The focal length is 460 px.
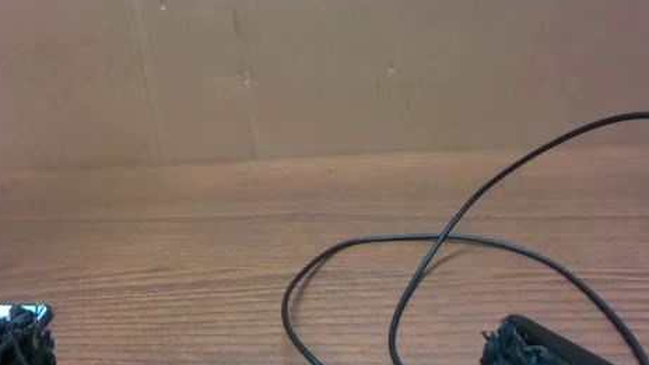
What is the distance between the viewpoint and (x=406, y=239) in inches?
17.60

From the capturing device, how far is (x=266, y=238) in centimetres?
46.8

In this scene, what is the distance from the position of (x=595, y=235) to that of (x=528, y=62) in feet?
0.787

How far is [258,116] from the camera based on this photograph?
630mm

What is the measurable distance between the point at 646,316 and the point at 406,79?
35.8 centimetres

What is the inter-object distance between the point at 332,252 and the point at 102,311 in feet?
0.699

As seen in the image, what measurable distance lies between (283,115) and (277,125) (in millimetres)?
17

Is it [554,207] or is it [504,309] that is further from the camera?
[554,207]

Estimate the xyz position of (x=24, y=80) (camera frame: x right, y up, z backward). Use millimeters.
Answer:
(-454, 154, -636)

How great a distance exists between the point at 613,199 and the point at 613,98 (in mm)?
168

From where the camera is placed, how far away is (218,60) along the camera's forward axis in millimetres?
600

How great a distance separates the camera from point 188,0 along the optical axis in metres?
0.570

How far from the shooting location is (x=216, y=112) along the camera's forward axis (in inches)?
24.89

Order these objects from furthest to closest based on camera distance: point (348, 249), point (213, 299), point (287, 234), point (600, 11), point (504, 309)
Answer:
point (600, 11)
point (287, 234)
point (348, 249)
point (213, 299)
point (504, 309)

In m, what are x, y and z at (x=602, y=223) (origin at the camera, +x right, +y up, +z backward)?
(0.255, -0.037, -0.447)

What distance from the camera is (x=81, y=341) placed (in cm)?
35.1

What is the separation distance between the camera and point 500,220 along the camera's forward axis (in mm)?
465

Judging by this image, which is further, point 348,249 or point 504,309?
point 348,249

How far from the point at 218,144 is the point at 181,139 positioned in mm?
58

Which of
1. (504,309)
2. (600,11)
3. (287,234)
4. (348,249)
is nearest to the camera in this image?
(504,309)

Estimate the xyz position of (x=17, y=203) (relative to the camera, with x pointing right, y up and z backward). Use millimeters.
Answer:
(-430, -30, -593)

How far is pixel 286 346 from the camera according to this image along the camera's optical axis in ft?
1.103
